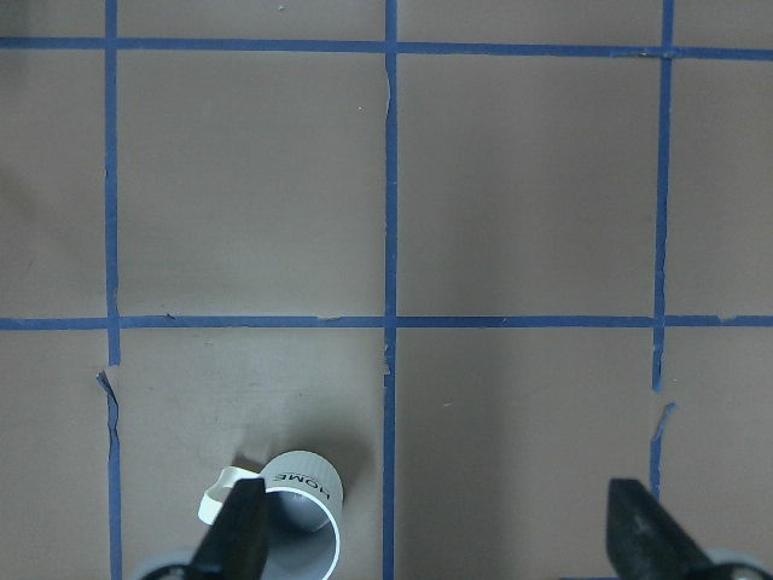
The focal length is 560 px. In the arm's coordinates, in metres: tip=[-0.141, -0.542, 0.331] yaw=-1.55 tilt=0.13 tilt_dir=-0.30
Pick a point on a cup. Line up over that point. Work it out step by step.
Cup: at (304, 489)
Going straight down, the gripper lands at: (392, 361)
Error right in the picture: about -0.069 m
Error up in the picture: about -0.083 m
Picture right, in the arm's axes = (cos(yaw), sin(yaw)) = (cos(-1.55), sin(-1.55)) = (0.021, -1.000)
Picture up, in the arm's axes = (-sin(yaw), cos(yaw)) = (1.000, 0.021)
Move = error right * picture right + error up * picture up = -0.069 * (0.021, -1.000) + (-0.083) * (1.000, 0.021) = (-0.084, 0.067) m
New position = tip + move = (-0.141, -0.542) + (-0.084, 0.067) = (-0.225, -0.475) m
Distance to move = sqrt((-0.084)^2 + 0.067^2) = 0.107 m
Lined up before moving (within 0.02 m)? 0.107 >= 0.02, so no
